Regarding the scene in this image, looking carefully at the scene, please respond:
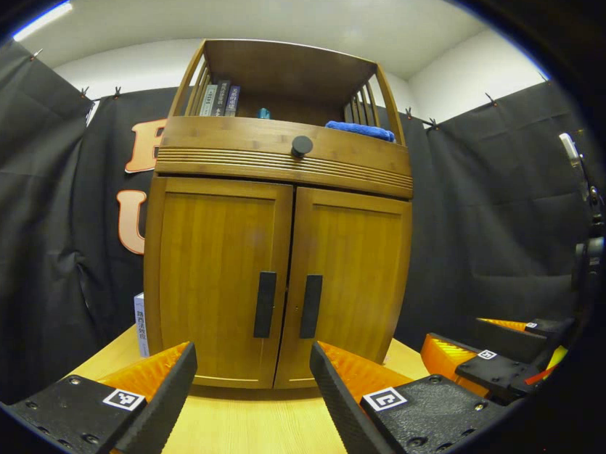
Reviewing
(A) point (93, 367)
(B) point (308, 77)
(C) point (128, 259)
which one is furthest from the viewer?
(C) point (128, 259)

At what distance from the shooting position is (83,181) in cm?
69.4

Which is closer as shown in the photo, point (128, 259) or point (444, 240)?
point (128, 259)

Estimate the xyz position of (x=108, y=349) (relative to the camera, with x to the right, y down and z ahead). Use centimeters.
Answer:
(-60.5, 46.5, 45.2)

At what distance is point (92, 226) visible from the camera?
2.408 ft

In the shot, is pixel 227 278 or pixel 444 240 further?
pixel 444 240

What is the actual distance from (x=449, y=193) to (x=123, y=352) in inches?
62.40

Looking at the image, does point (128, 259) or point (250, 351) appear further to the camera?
point (128, 259)

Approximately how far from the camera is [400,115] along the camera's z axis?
1.074 m

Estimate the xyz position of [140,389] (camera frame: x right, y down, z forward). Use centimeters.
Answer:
(-6.9, 8.7, 6.1)

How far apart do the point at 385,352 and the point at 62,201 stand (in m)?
1.335

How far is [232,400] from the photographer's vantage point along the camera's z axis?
16.66 inches

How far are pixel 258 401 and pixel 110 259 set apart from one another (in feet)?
3.064

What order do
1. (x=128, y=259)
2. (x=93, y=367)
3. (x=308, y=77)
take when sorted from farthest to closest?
1. (x=128, y=259)
2. (x=308, y=77)
3. (x=93, y=367)

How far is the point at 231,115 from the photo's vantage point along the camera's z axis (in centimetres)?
58.7

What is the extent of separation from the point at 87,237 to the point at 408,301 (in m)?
1.532

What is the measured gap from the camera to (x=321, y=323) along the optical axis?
0.440 metres

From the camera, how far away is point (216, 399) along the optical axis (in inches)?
16.27

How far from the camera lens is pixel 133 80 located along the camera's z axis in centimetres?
79.8

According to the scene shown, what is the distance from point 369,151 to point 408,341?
1.064 m

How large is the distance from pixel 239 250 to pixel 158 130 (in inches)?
34.85

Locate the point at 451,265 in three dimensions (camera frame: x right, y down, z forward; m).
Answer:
(0.790, 0.216, 1.019)

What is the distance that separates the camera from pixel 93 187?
73.3 centimetres
